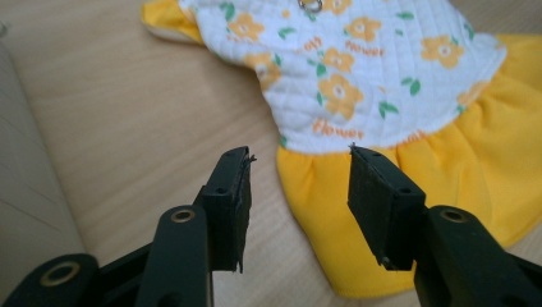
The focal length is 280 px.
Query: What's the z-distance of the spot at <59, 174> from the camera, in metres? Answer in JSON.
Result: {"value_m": 0.166}
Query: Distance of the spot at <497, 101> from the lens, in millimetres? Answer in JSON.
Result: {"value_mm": 181}
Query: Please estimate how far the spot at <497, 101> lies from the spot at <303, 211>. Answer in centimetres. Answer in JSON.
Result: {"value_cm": 15.1}
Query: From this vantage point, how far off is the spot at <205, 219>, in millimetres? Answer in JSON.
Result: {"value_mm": 67}
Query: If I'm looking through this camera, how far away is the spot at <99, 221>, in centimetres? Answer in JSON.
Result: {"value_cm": 15.2}
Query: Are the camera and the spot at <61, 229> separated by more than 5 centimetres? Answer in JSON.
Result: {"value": true}
